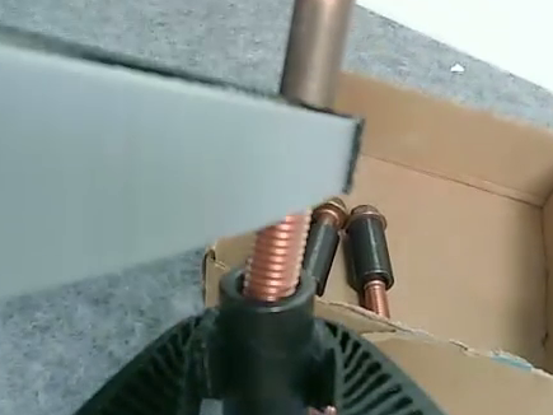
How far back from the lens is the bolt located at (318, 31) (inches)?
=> approx. 3.5 in
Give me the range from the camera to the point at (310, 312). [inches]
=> approx. 4.3 in
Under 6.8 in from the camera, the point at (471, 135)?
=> no
